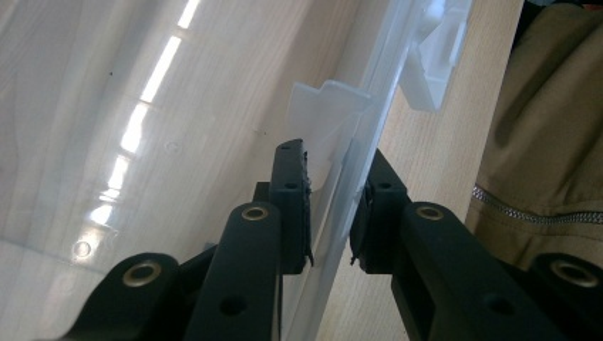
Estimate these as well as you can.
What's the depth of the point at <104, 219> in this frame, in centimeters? roughly 15.8 cm
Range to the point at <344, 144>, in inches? roughly 3.1 in
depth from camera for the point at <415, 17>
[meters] roughly 0.085 m
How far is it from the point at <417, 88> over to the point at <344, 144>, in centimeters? roughly 5.5 cm
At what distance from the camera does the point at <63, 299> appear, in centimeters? roughly 15.2 cm
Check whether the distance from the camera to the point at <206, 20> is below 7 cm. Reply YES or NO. NO
